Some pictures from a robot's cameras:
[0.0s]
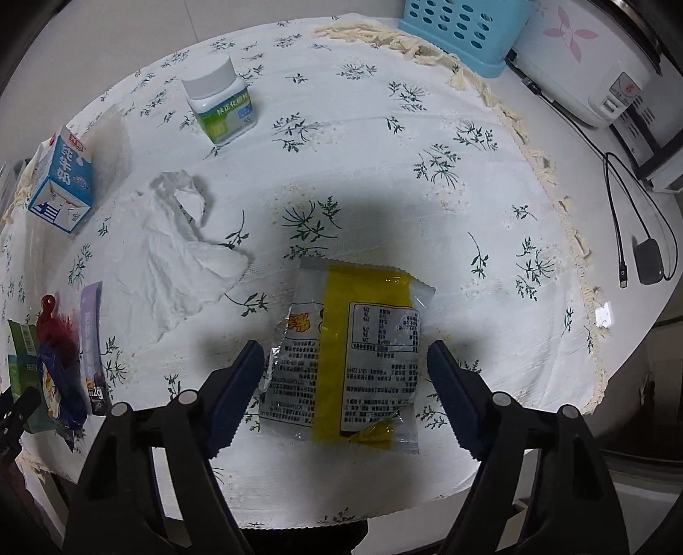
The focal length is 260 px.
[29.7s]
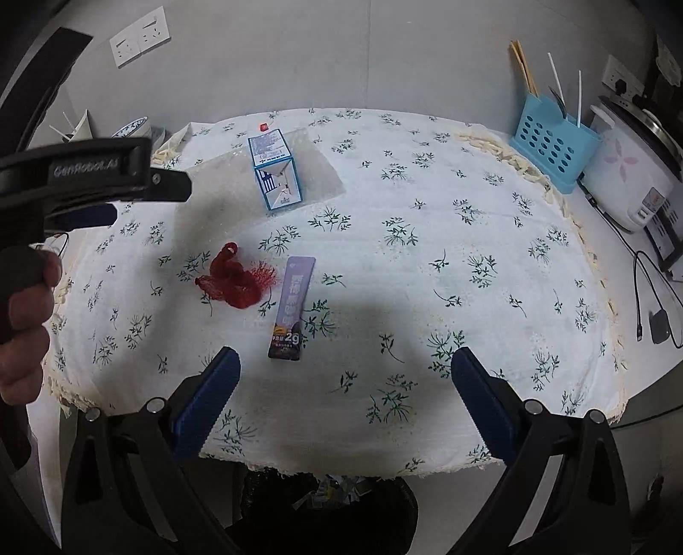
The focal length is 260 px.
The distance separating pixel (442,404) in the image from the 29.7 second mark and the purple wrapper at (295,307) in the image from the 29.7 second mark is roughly 151 mm.
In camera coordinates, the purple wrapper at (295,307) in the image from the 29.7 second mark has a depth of 229 mm.
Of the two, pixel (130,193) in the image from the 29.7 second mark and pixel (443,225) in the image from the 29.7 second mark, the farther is pixel (443,225) in the image from the 29.7 second mark.
